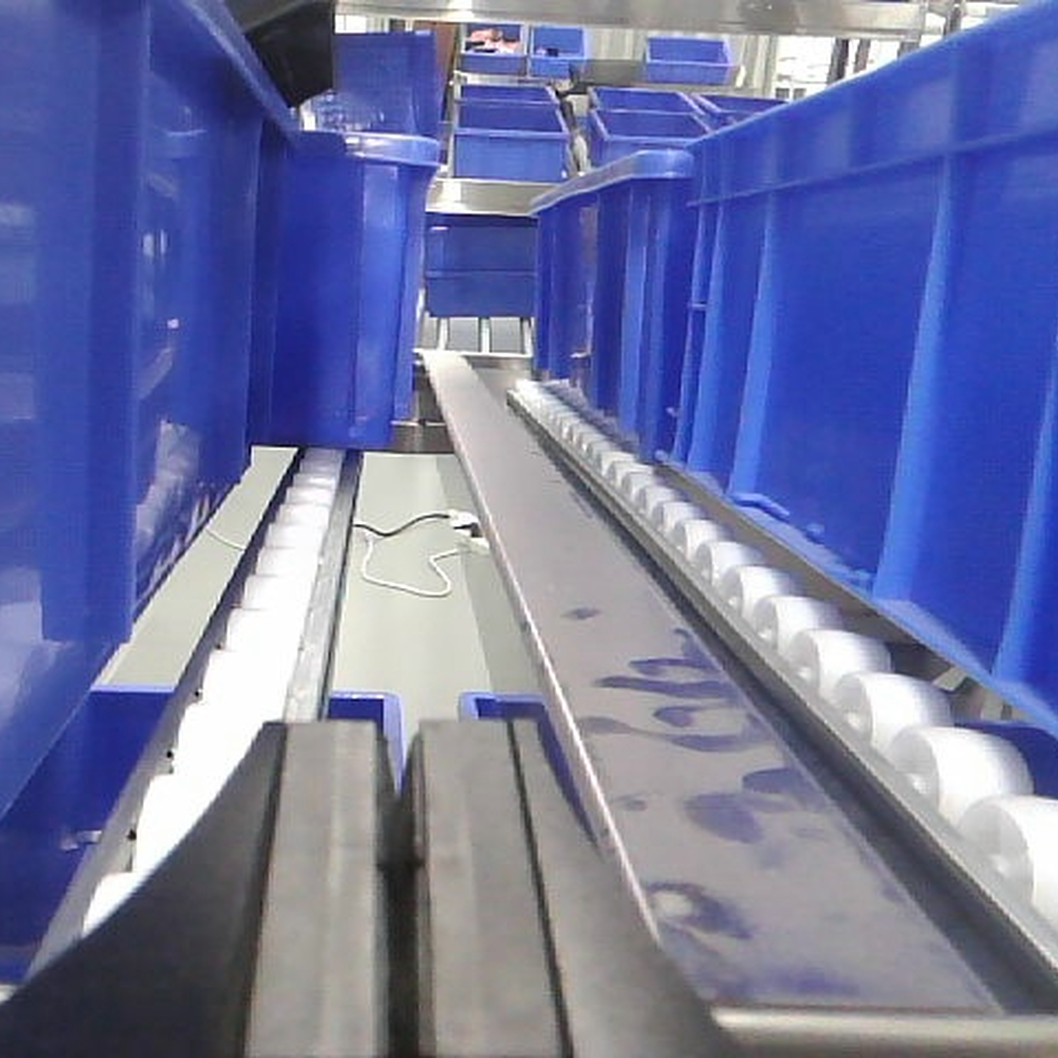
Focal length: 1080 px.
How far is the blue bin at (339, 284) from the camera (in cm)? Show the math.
Actual size ≈ 17.2 cm
Edges: (321, 443), (357, 134)
Size in the image = √((357 − 321)² + (443 − 134)²) = 311 px
Depth = focal length × actual size ÷ size in the image = 1080 × 17.2 ÷ 311 = 59.7 cm
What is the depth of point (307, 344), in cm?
61.4
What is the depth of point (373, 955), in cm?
7.5
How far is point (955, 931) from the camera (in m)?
0.207
